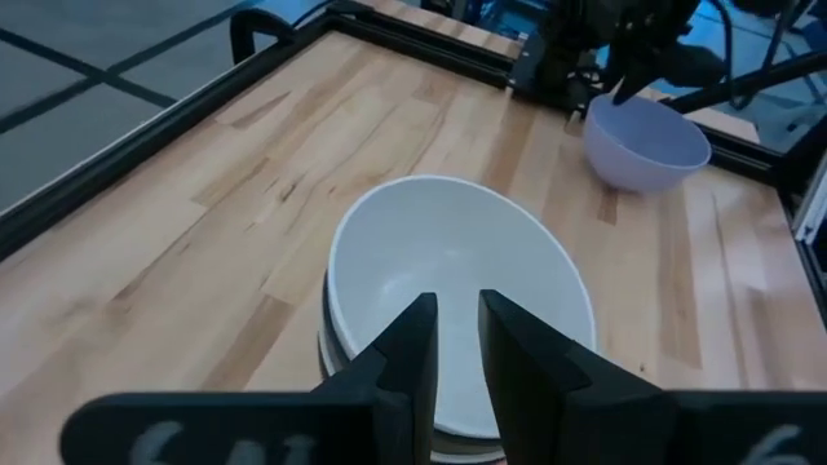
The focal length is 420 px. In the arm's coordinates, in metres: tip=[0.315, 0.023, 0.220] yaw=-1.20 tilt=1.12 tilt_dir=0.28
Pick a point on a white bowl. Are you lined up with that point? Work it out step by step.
White bowl: pixel (434, 237)
Where the gripper would land if lowered straight down: below the picture
Error right in the picture ≈ 0.018 m
Error up in the picture ≈ 0.115 m
Picture right, in the arm's axes = (cos(yaw), sin(yaw)) = (cos(-1.20), sin(-1.20)) = (0.362, -0.932)
Picture up, in the arm's axes = (-sin(yaw), cos(yaw)) = (0.932, 0.362)
Move = error right * picture right + error up * picture up = 0.018 * (0.362, -0.932) + 0.115 * (0.932, 0.362) = (0.114, 0.025) m
New position = tip + move = (0.315, 0.023) + (0.114, 0.025) = (0.429, 0.048) m
Distance to move = sqrt(0.114^2 + 0.025^2) = 0.117 m
Lined up (within 0.02 m)? 0.117 >= 0.02, so no
